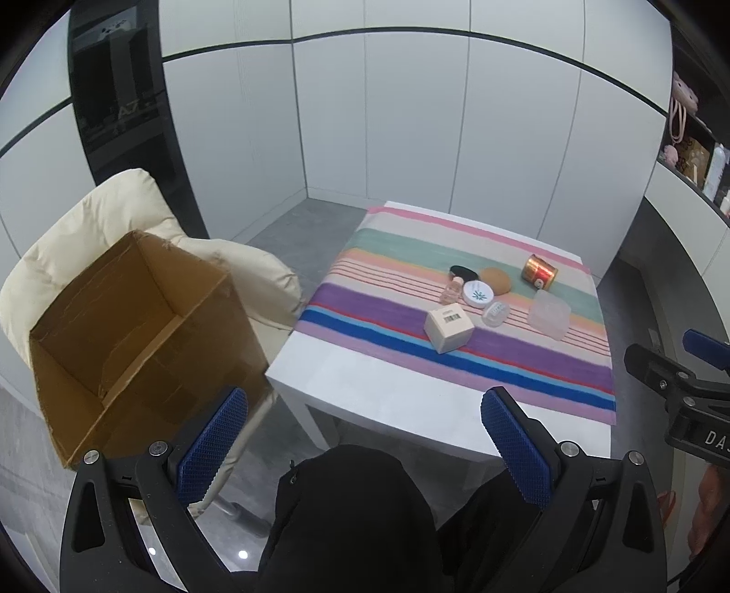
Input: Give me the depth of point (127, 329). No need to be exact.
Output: 40cm
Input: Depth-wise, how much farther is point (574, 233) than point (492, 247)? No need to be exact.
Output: 45cm
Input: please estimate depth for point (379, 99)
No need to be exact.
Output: 106cm
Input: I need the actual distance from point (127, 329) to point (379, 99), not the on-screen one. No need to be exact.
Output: 133cm
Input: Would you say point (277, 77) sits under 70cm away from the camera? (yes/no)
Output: No
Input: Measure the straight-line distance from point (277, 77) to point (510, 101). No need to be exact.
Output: 111cm
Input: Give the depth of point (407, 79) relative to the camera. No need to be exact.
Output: 93cm
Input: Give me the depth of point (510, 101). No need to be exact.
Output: 79cm
